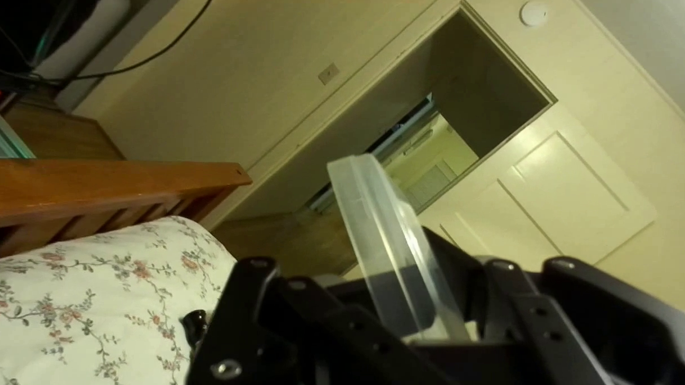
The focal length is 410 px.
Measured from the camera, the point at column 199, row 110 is 112.1 inches away.
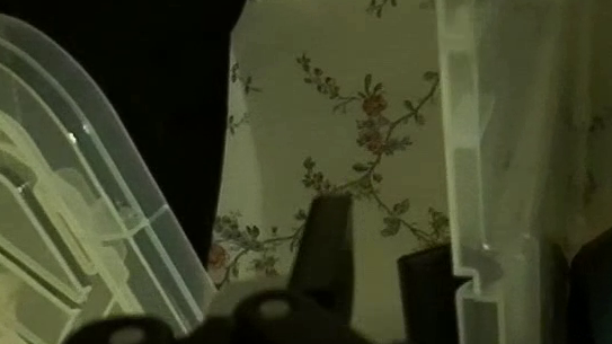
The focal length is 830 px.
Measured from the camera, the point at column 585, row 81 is 17.8 inches away.
